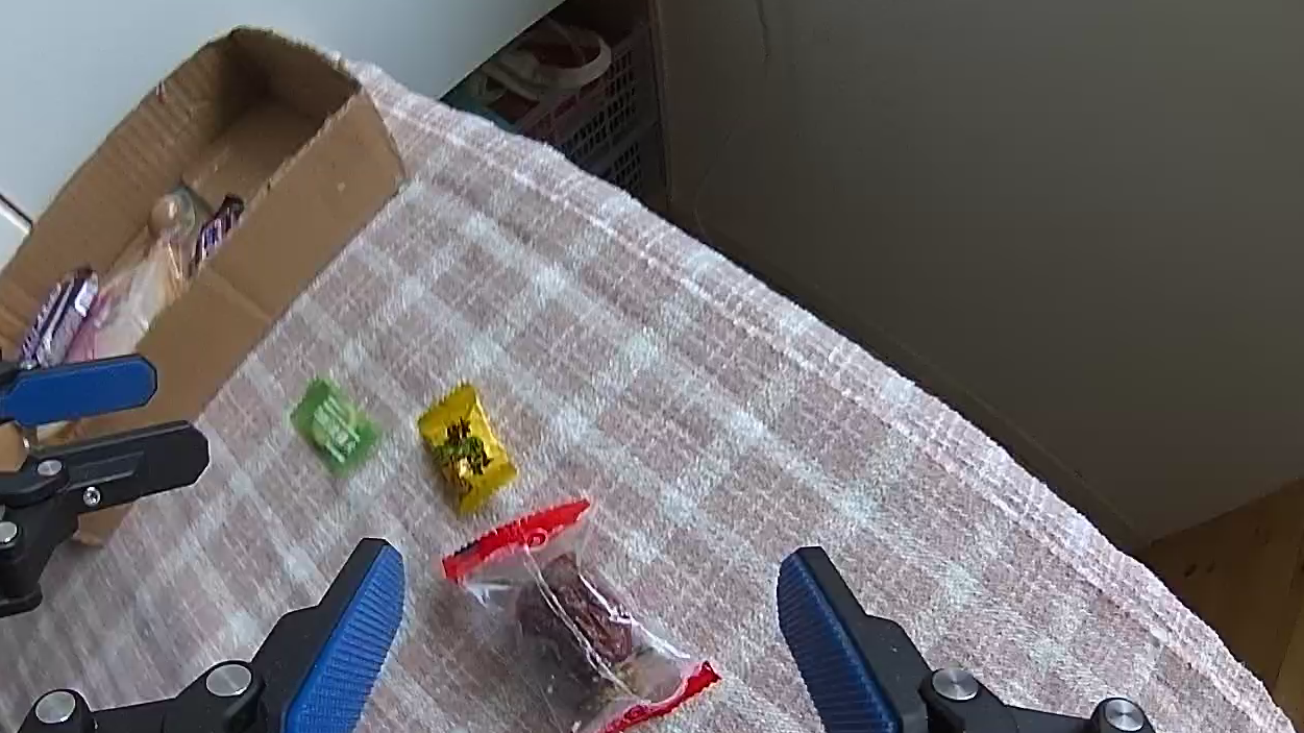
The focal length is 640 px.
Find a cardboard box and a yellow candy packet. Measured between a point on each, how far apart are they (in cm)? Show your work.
Cardboard box: at (266, 120), depth ~ 33.6 cm
Yellow candy packet: at (468, 455), depth ~ 22.9 cm
Difference in the image plane ~ 24.3 cm
Depth difference = 33.6 - 22.9 = 10.7 cm
Total distance = sqrt(difference in the image plane**2 + depth difference**2) = sqrt(24.3**2 + 10.7**2) = 26.6 cm
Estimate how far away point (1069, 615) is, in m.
0.18
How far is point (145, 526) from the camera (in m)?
0.25
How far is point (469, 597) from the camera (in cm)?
22.0
